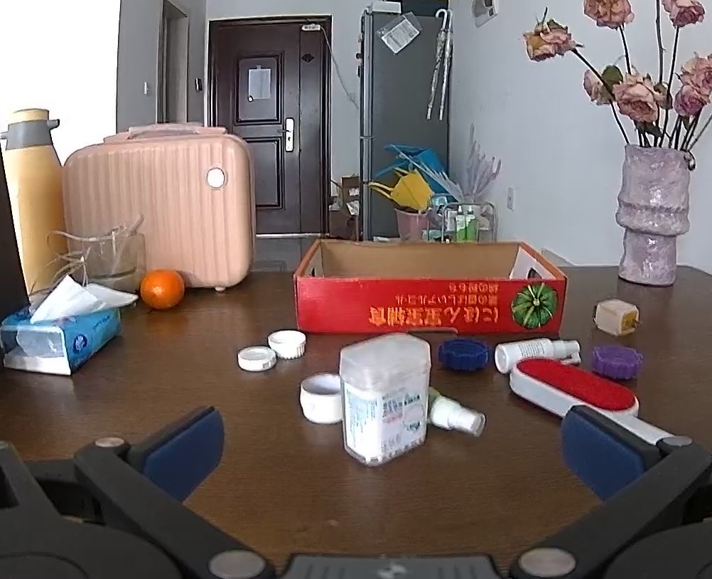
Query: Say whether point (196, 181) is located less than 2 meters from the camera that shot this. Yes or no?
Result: Yes
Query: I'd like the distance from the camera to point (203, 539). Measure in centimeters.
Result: 7 centimeters
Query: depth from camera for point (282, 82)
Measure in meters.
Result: 4.71 meters
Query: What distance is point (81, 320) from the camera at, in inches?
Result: 21 inches
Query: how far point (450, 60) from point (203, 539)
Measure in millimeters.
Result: 3419 millimeters
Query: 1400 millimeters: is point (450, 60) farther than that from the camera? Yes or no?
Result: Yes
